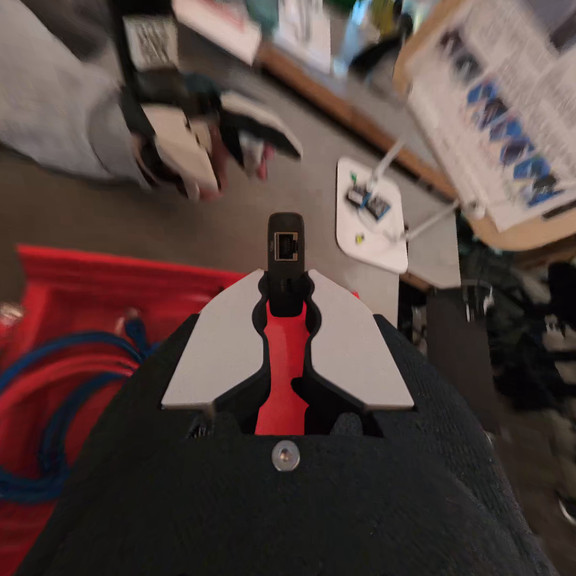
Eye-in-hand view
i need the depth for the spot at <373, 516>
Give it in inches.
1.7 in
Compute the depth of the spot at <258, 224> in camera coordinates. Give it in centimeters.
36.8 cm
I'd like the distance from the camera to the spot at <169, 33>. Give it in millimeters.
196 mm
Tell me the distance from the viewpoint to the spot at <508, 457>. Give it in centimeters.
141.1 cm
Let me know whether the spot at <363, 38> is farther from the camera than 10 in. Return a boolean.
true
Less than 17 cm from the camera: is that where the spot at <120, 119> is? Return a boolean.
false
